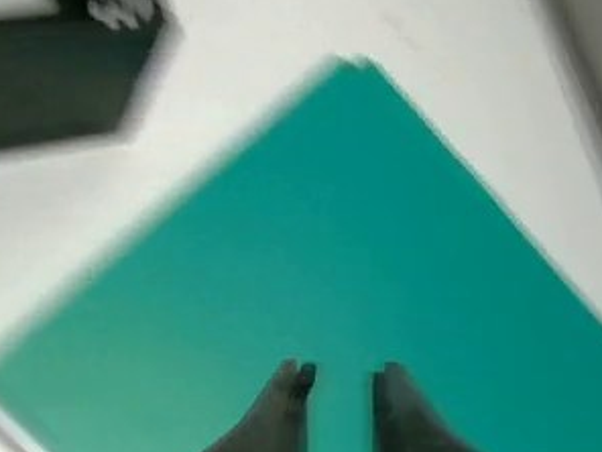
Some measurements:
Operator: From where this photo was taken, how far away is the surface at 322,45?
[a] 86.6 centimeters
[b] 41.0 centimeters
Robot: [b] 41.0 centimeters
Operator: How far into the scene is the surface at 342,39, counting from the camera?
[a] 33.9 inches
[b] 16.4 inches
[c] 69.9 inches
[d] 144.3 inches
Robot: [b] 16.4 inches
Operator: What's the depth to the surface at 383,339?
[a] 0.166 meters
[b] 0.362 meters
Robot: [b] 0.362 meters
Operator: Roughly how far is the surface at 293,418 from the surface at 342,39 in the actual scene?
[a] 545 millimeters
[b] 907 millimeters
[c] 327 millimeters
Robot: [c] 327 millimeters
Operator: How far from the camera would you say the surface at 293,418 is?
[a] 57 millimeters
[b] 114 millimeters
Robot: [b] 114 millimeters
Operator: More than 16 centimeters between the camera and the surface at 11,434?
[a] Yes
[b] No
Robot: [a] Yes
